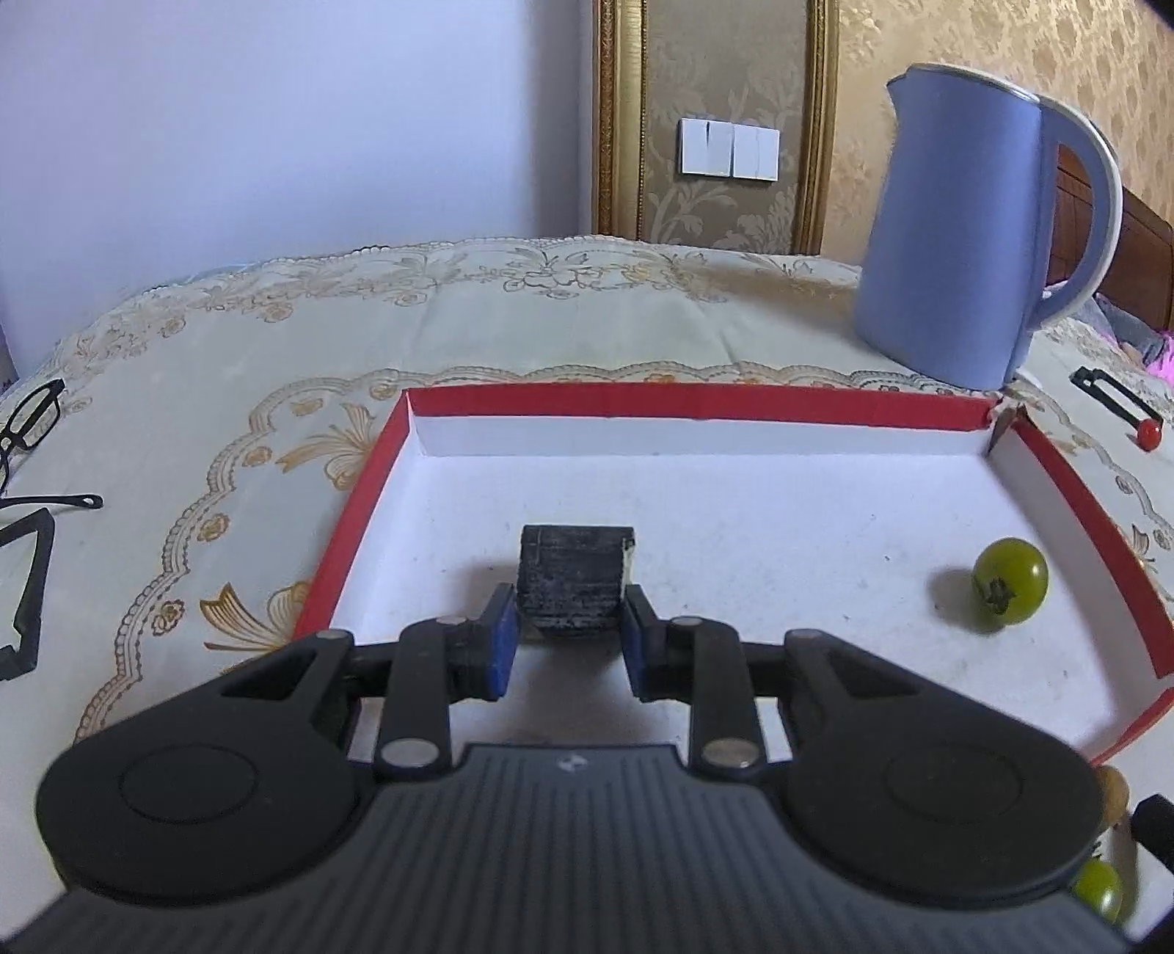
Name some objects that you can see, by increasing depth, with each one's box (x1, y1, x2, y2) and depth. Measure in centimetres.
- black plastic part: [517, 525, 635, 638], 14.3 cm
- green tomato: [972, 537, 1049, 624], 14.8 cm
- white tray with red rim: [296, 383, 1174, 761], 21.0 cm
- white tablecloth: [0, 238, 1174, 935], 27.1 cm
- blue electric kettle: [854, 63, 1123, 390], 28.9 cm
- white wall switch: [679, 118, 734, 177], 70.9 cm
- white wall switch: [732, 125, 780, 181], 72.1 cm

